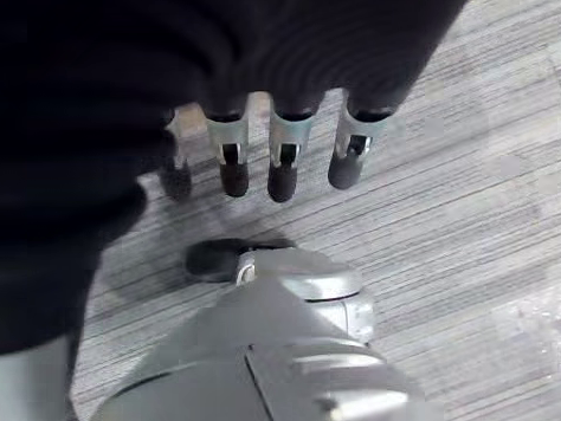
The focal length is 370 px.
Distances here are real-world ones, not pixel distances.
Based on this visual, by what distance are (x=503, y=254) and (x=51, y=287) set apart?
0.667 meters

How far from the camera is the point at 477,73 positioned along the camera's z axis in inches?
24.49

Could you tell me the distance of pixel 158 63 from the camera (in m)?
0.061

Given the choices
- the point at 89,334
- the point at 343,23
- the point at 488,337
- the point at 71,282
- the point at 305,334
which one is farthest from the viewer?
the point at 488,337

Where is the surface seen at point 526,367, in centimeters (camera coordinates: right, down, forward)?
(37.8, 24.5, 61.8)

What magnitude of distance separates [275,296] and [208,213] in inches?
14.53

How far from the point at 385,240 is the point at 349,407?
0.505 meters

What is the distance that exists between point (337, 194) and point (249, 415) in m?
0.500

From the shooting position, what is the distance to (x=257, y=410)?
12.1cm

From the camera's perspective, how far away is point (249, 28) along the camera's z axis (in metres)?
0.066

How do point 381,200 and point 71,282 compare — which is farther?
point 381,200

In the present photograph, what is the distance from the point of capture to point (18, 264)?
0.271ft

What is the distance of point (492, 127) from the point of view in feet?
2.051

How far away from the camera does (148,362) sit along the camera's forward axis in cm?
15.7

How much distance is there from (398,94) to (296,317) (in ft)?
0.418

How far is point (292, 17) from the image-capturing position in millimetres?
67

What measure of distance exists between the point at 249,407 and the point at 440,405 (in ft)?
1.965

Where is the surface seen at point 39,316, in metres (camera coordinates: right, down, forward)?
(-0.067, 0.030, 0.097)

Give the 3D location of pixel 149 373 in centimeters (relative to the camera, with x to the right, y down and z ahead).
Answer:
(-5.4, 6.7, 14.6)

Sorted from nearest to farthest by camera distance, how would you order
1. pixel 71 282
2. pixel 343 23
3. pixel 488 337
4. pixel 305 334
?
pixel 343 23 → pixel 71 282 → pixel 305 334 → pixel 488 337

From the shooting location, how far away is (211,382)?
134mm

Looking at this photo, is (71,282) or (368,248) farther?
(368,248)
